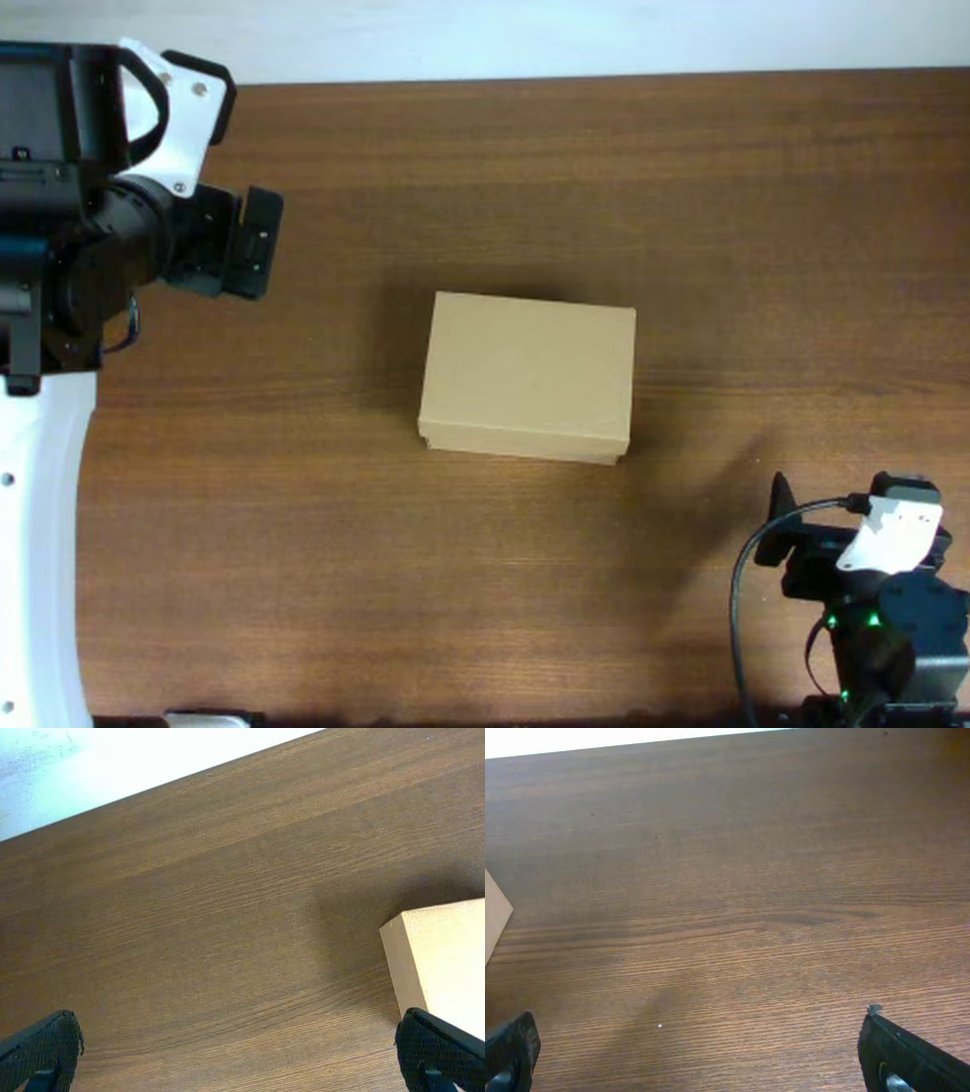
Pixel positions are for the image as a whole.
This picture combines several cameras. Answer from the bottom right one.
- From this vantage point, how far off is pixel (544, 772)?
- Looks like 46.9cm.
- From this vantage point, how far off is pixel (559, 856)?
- Looks like 33.9cm.
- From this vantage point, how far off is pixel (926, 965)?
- Looks like 26.1cm.
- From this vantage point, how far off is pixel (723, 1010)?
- Looks like 23.1cm.
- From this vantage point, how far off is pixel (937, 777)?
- Looks like 46.0cm.
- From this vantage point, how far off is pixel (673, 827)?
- Looks like 37.7cm.
